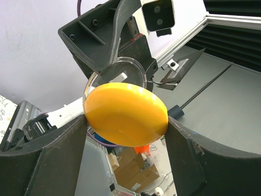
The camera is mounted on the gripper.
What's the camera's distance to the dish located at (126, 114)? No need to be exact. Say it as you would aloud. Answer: eleven centimetres
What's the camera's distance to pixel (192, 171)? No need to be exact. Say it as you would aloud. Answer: eight centimetres
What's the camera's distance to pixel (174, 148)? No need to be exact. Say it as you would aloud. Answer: eleven centimetres
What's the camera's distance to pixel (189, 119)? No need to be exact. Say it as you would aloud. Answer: two hundred eighty-one centimetres
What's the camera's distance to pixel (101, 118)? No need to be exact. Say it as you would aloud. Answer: twelve centimetres
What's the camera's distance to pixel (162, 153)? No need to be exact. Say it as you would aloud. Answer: two hundred thirty-nine centimetres
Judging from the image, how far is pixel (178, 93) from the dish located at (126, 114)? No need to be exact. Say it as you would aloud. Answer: three hundred thirty-three centimetres
